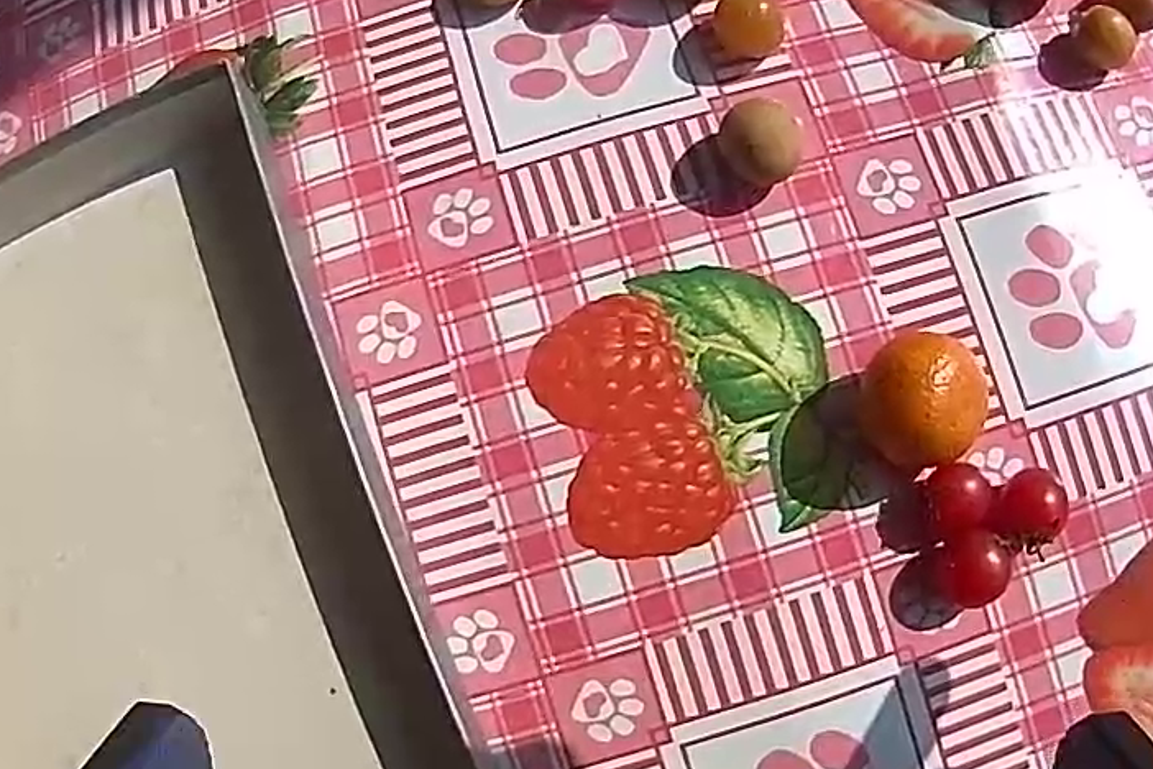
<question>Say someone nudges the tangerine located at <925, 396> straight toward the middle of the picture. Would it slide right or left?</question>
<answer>left</answer>
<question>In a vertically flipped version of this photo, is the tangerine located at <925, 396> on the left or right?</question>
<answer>right</answer>
